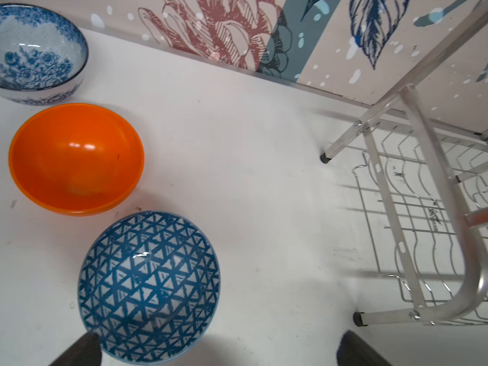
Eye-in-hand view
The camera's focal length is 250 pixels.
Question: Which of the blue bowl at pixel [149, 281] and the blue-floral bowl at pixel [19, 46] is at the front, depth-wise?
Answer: blue bowl

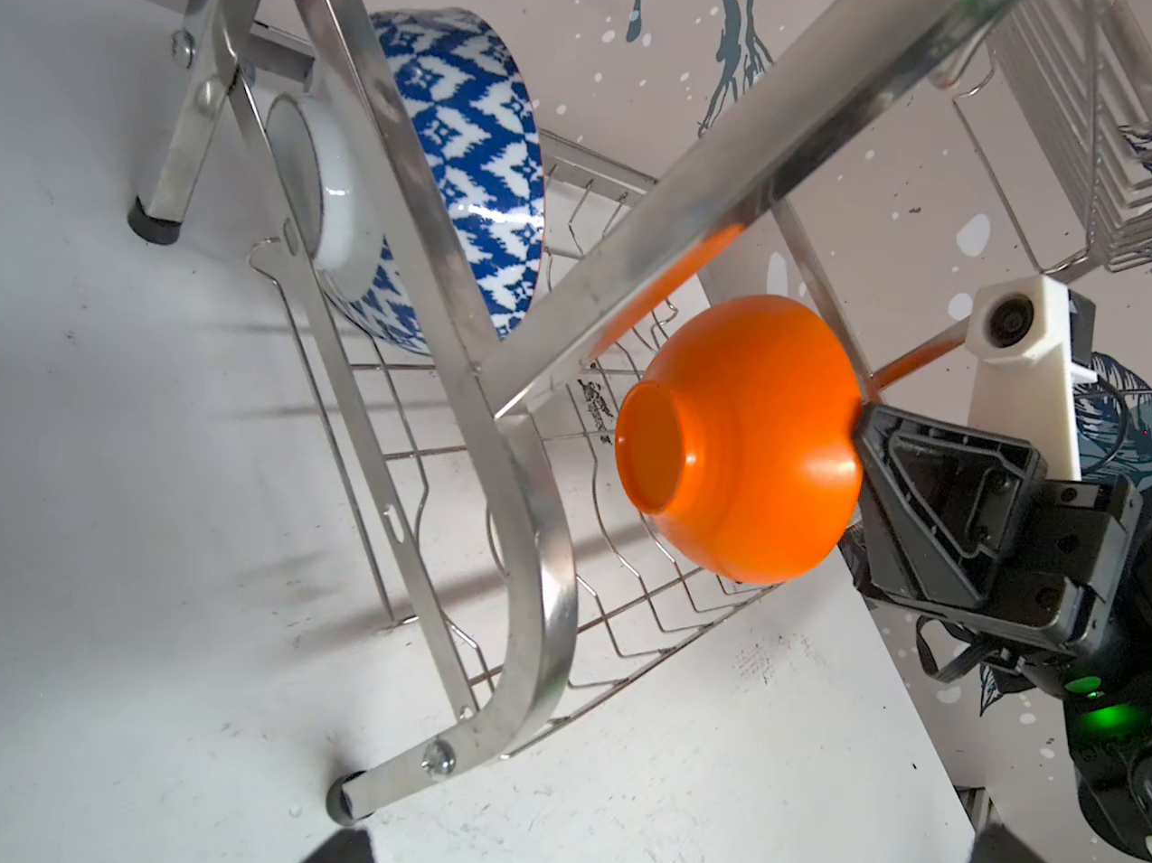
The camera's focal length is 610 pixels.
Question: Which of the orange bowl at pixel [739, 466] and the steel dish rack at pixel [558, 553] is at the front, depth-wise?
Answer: steel dish rack

